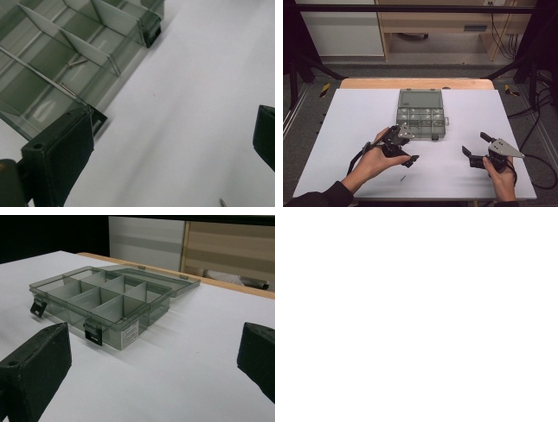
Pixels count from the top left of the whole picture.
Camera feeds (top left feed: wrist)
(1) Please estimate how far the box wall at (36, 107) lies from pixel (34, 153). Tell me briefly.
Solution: About 6.6 in, straight-line.
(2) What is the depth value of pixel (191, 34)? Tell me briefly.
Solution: That's 8.4 in.
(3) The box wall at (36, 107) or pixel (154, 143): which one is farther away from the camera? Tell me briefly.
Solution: I'd go with the box wall at (36, 107).
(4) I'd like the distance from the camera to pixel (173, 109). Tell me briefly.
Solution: I'd estimate 7.4 in.
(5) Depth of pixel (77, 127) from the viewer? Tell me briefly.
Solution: Approximately 3.1 in.
